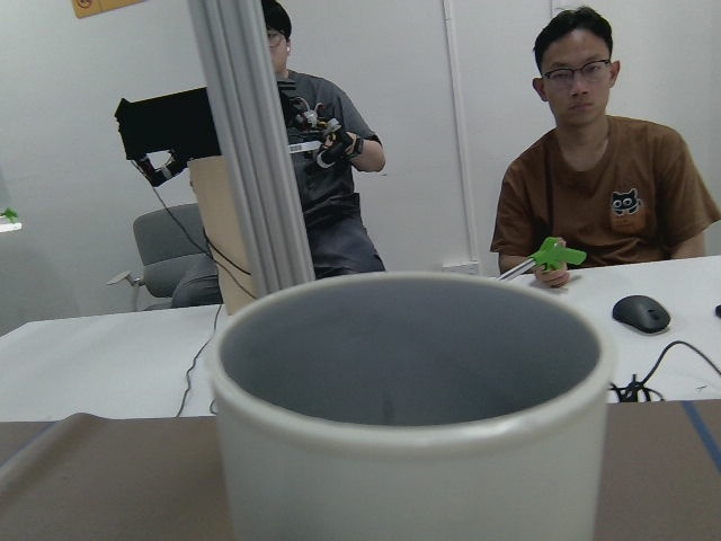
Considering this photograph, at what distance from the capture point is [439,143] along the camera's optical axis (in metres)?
2.36

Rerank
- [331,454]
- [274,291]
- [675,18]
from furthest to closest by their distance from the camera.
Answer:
[675,18], [274,291], [331,454]

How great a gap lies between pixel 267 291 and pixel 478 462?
0.48 meters

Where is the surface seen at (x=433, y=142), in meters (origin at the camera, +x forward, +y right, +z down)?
(2.366, 0.324, -0.573)

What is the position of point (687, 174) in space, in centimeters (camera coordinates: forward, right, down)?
(126.8, 79.5, -23.1)

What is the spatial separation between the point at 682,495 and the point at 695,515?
22 mm

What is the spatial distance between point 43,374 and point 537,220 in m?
1.28

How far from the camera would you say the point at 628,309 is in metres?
0.92

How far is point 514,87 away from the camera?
7.337ft

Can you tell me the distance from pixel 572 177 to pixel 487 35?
3.657 feet

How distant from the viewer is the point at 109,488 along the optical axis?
22.41 inches

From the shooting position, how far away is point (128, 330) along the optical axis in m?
1.36

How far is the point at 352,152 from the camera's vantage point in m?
1.35

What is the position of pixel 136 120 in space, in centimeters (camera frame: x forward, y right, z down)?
(121.9, -52.7, -34.8)

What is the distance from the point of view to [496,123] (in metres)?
2.30

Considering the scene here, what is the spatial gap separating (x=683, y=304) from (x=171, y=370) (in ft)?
3.29

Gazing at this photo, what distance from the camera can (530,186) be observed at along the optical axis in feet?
4.61

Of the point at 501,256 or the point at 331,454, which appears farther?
the point at 501,256

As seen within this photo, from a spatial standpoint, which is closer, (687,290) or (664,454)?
(664,454)

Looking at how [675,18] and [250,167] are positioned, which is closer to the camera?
[250,167]

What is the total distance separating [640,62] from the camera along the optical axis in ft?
6.96

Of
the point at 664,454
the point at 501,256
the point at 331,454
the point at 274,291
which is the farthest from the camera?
the point at 501,256

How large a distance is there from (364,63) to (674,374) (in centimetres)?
192.3
